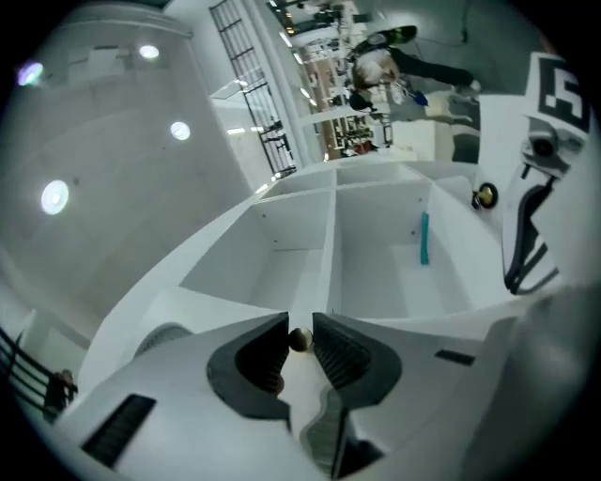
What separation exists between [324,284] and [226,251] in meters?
0.339

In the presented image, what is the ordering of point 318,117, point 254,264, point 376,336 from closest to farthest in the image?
point 376,336 → point 254,264 → point 318,117

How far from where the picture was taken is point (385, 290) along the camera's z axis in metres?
0.378

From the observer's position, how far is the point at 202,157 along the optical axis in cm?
378.9

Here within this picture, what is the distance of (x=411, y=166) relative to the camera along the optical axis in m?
0.534

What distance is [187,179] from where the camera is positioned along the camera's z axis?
11.812ft

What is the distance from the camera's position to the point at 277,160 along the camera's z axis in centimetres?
552.3

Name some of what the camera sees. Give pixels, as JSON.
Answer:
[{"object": "small brass-coloured knob", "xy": [299, 339]}]

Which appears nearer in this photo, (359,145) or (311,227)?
(311,227)

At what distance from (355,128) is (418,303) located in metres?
6.991

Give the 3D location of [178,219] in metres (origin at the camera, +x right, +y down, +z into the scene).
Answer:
(-3.755, -0.693, 3.563)

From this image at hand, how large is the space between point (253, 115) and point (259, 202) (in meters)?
6.345

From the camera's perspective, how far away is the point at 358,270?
46.5cm

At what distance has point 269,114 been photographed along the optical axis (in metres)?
4.255

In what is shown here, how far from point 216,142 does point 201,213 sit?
260.7cm

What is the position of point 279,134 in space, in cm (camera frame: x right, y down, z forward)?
(-82.5, -420.6, 475.5)

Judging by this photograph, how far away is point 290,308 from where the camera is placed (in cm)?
42.4

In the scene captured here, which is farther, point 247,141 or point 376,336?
point 247,141
